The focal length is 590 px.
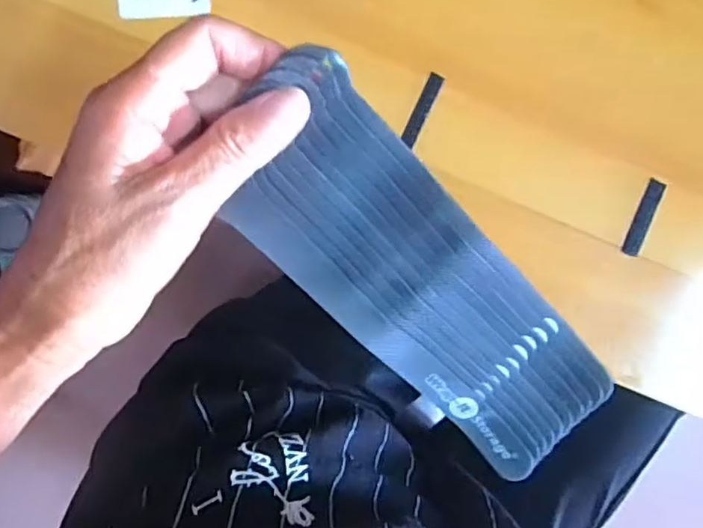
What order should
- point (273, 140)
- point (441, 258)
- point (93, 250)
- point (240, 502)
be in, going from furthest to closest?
point (240, 502), point (441, 258), point (273, 140), point (93, 250)

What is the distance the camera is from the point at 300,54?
0.678ft

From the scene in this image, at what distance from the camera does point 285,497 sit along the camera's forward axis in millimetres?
318

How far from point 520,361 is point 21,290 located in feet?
0.640

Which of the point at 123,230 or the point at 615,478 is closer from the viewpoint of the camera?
the point at 123,230

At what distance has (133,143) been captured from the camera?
19.3 centimetres

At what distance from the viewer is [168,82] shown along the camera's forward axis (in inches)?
7.81

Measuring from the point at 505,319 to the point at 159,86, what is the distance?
0.164 m

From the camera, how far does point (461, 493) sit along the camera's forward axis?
0.373 metres

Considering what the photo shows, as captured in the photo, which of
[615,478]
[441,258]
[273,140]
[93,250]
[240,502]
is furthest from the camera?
[615,478]

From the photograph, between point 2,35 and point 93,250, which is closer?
point 93,250

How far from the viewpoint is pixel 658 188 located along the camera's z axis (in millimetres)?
338

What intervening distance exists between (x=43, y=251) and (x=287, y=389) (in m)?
0.206

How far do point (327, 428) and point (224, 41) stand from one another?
0.771 ft

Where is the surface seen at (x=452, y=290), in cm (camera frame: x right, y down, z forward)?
(4.3, 1.1, 24.4)

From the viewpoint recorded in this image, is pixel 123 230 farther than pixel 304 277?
No

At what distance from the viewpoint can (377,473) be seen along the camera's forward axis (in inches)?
13.91

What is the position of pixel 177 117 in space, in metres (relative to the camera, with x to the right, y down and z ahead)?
(-0.060, -0.051, 0.205)

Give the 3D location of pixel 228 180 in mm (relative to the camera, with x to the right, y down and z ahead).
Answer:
(-42, -29, 205)

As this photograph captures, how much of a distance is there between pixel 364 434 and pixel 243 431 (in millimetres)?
78

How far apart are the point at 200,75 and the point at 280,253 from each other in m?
0.073

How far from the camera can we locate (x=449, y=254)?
239mm

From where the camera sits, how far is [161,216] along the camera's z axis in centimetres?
19.0
